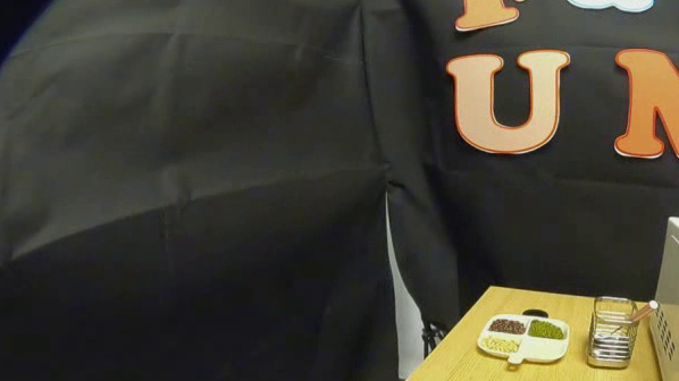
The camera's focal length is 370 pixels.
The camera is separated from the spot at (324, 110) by 92.1 centimetres.
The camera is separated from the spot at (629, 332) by 37.4 centimetres.
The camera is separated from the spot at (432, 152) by 101.6 centimetres.
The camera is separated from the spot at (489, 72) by 84.5 centimetres.
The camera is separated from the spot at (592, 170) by 69.4 centimetres.
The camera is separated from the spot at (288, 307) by 78.4 centimetres.
